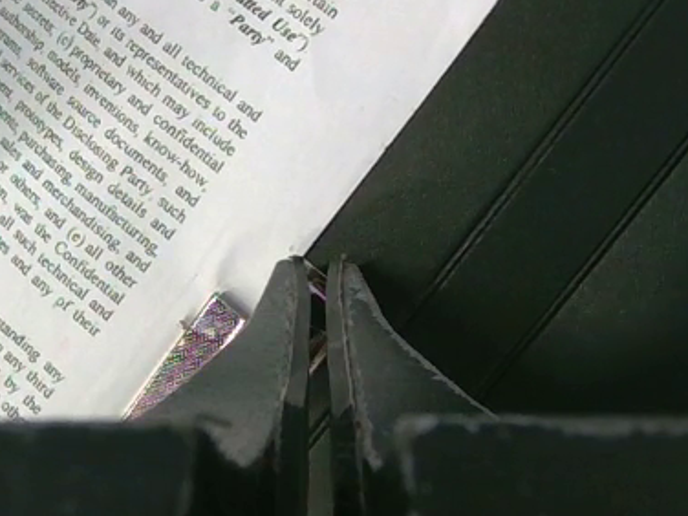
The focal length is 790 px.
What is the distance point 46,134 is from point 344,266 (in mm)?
77

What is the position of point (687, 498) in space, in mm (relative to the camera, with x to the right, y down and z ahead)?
(14, 10, 33)

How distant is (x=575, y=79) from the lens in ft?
0.469

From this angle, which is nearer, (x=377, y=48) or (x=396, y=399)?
(x=396, y=399)

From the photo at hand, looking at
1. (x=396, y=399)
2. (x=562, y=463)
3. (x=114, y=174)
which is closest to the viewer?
(x=562, y=463)

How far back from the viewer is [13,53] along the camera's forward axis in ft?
0.562

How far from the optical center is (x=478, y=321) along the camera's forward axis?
151mm

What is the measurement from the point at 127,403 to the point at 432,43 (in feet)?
0.325

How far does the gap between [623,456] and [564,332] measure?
0.384 feet

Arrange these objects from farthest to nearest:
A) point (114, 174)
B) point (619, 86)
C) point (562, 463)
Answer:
point (114, 174) → point (619, 86) → point (562, 463)

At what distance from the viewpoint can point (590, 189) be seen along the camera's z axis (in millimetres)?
144

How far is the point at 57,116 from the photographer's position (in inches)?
6.65

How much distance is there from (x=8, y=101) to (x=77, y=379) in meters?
0.063

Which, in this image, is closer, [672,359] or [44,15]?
[672,359]

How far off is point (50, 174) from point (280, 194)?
5.3cm

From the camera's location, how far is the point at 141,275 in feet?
0.552

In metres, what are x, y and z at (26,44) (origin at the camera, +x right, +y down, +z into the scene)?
(-0.071, -0.047, 0.171)

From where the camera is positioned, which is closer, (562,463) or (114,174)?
(562,463)

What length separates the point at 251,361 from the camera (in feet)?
0.314

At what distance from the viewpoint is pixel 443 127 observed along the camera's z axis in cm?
15.0

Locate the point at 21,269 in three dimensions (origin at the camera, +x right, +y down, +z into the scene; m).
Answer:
(-0.071, 0.002, 0.174)

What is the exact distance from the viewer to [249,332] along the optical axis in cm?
10.7

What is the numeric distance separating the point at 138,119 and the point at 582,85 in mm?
90
